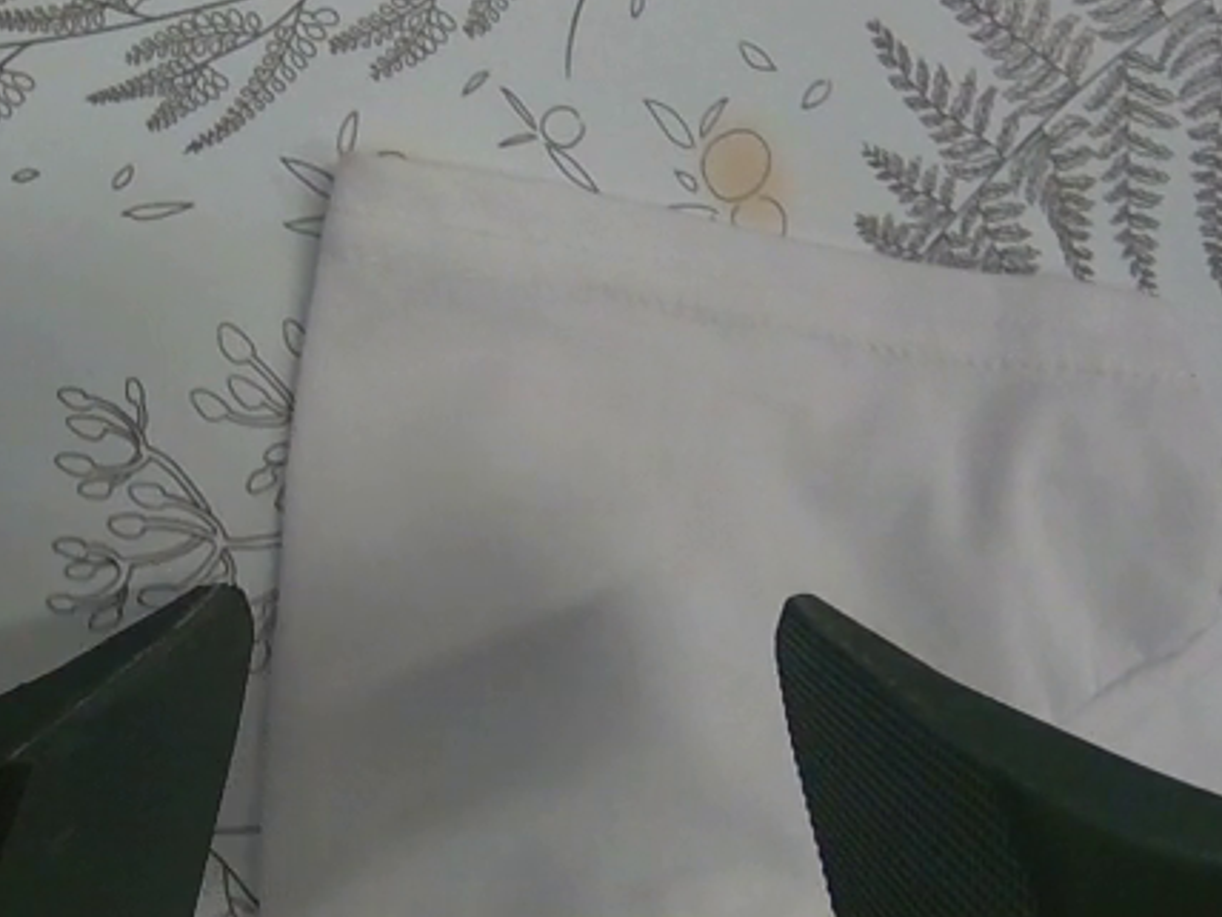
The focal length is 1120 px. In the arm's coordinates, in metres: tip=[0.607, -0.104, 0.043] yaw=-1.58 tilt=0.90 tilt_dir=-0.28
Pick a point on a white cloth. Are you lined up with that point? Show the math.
White cloth: at (603, 427)
Where the gripper would land, going straight down: (456, 592)
Gap right in the image ~ 0.024 m
Gap up in the image ~ 0.025 m
Image right, in the arm's axes = (cos(yaw), sin(yaw)) = (cos(-1.58), sin(-1.58)) = (-0.009, -1.000)
Image up, in the arm's axes = (-sin(yaw), cos(yaw)) = (1.000, -0.009)
Move = gap right * image right + gap up * image up = 0.024 * (-0.009, -1.000) + 0.025 * (1.000, -0.009) = (0.025, -0.024) m
Target = tip + move = (0.607, -0.104) + (0.025, -0.024) = (0.632, -0.128) m
Length of the move = sqrt(0.025**2 + (-0.024)**2) = 0.035 m
Lined up (within 0.02 m)? 0.035 >= 0.02, so no
